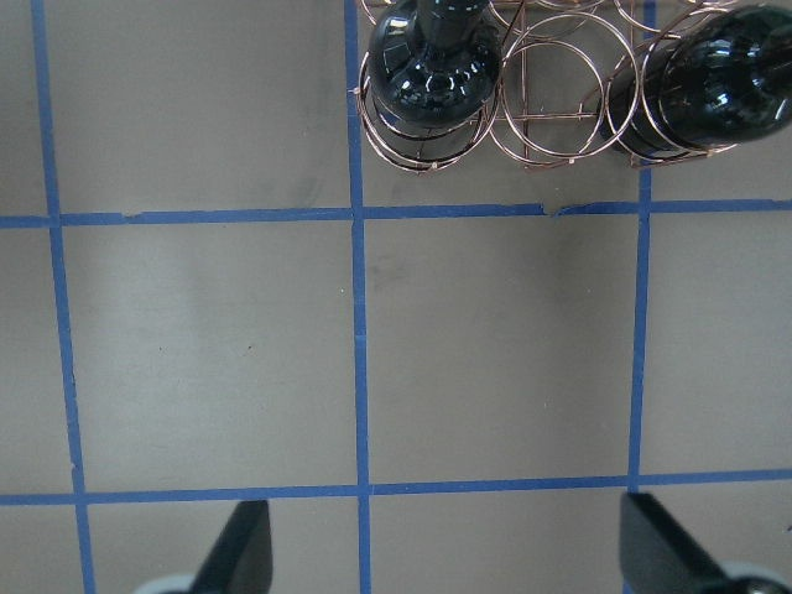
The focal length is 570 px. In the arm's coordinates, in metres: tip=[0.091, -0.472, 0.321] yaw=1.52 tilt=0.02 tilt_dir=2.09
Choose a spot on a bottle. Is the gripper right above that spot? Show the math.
Bottle: pixel (433, 48)
Where the gripper would land: (407, 335)
Offset right in the picture ≈ 0.009 m
Offset up in the picture ≈ 0.165 m
Picture right, in the arm's axes = (cos(yaw), sin(yaw)) = (cos(1.52), sin(1.52)) = (0.051, 0.999)
Picture up, in the arm's axes = (-sin(yaw), cos(yaw)) = (-0.999, 0.051)
Move = offset right × picture right + offset up × picture up = 0.009 × (0.051, 0.999) + 0.165 × (-0.999, 0.051) = (-0.164, 0.017) m
Target = tip + move = (0.091, -0.472) + (-0.164, 0.017) = (-0.073, -0.455) m
Distance to move = √((-0.164)² + 0.017²) = 0.165 m
Lined up (within 0.02 m)? 0.165 ≥ 0.02, so no
